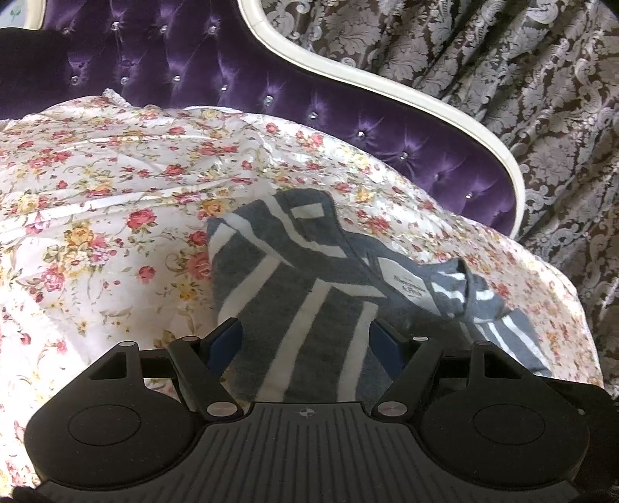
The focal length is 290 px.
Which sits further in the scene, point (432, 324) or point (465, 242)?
point (465, 242)

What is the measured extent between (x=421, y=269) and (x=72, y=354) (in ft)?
1.081

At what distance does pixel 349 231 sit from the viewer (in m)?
0.286

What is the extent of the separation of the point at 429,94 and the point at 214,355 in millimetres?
604

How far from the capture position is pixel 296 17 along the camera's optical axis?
41.0cm

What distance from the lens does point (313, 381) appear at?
0.159 meters

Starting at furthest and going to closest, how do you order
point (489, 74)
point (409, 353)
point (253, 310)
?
point (489, 74) > point (253, 310) > point (409, 353)

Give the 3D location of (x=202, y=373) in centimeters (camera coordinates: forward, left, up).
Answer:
(7.7, 3.0, -3.4)

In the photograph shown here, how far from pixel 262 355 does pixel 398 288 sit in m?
0.144

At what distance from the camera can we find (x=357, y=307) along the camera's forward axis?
0.681 ft

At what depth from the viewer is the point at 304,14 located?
40.6cm

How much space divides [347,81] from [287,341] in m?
0.493

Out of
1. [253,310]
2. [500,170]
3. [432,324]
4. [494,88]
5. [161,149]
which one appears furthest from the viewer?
[500,170]

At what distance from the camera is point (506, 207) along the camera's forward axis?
1.819ft

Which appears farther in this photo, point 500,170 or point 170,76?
point 500,170

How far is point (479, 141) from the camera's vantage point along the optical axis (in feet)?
1.624

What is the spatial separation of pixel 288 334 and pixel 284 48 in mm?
515

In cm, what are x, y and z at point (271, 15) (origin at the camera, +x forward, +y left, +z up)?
(40.6, 6.7, 47.0)

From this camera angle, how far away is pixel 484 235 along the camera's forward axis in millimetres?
531

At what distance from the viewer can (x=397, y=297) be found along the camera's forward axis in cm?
23.7

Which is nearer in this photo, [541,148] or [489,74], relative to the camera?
[489,74]

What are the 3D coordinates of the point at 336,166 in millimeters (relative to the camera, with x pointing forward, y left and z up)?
(448, -49, 148)

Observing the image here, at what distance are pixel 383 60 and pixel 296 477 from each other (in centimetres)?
61.6
